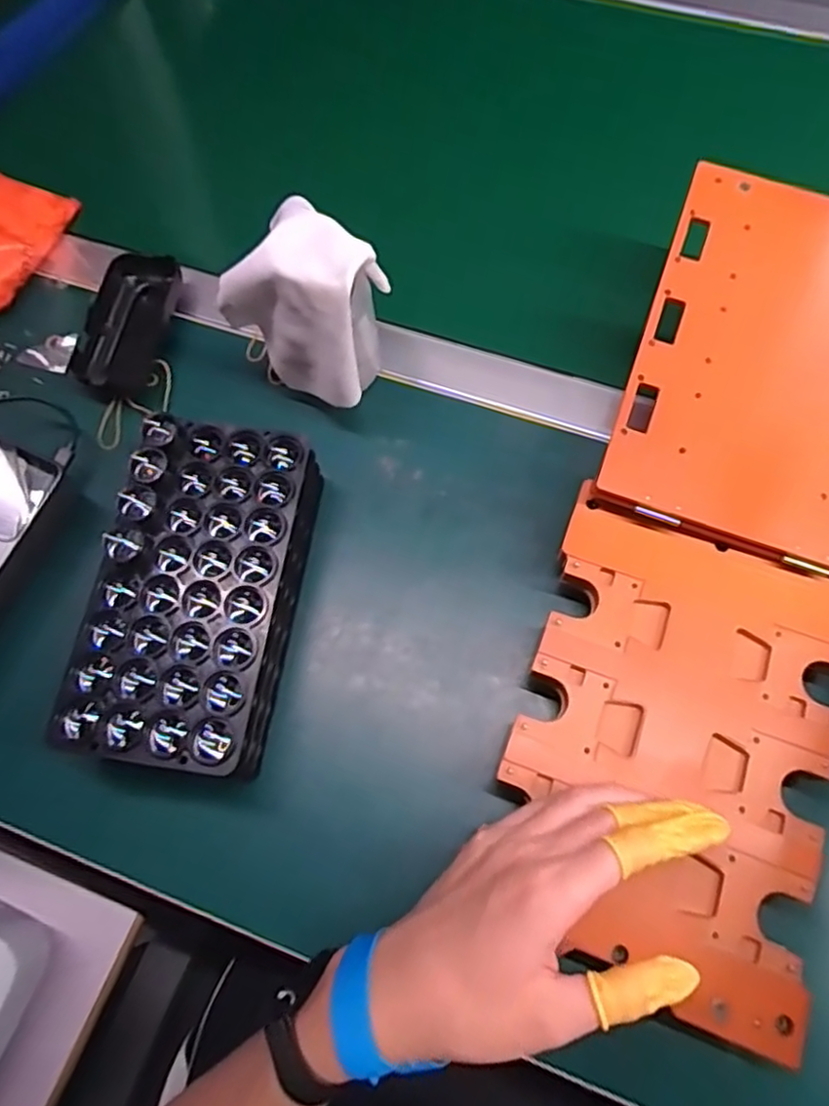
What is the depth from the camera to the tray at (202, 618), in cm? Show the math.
Opposite edges: (227, 427), (149, 768)
Real size across the line of sight ~ 20.3 cm
Size in pixels = sqrt((227 - 149)**2 + (768 - 427)**2) = 350 px
Focal length ~ 680 px
Depth = focal length * real size / size in pixels = 680 * 20.3 / 350 = 39.4 cm
